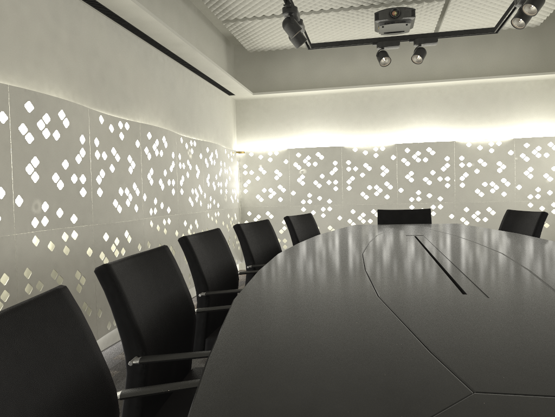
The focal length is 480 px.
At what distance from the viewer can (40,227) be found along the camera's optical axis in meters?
2.30

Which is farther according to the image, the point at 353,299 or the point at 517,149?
the point at 517,149

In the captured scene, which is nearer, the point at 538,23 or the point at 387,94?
the point at 538,23

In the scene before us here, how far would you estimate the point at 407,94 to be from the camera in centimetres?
532

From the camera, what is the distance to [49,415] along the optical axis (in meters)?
0.68

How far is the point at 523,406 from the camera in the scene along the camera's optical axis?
0.55m

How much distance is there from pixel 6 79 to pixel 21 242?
73 centimetres

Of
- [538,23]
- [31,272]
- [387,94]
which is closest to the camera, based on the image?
[31,272]

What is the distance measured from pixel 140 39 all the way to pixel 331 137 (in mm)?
2669

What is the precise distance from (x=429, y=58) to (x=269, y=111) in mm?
1871

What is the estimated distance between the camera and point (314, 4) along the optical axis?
4087mm

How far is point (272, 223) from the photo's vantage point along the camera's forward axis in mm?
5528

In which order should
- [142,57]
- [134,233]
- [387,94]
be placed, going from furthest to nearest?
[387,94]
[142,57]
[134,233]

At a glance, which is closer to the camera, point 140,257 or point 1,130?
point 140,257

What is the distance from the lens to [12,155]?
210 centimetres

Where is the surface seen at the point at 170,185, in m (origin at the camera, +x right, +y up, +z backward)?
(-0.83, 0.18, -3.74)

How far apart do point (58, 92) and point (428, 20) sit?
11.4 ft

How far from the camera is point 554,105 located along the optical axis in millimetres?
5031

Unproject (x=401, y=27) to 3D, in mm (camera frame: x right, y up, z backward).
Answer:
(1037, 1509, -4025)

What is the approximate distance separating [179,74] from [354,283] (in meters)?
3.24

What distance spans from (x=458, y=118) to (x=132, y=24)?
3600 millimetres

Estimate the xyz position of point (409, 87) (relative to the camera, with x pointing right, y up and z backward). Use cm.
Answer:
(144, 132, -523)

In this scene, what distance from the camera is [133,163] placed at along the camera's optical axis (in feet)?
10.8
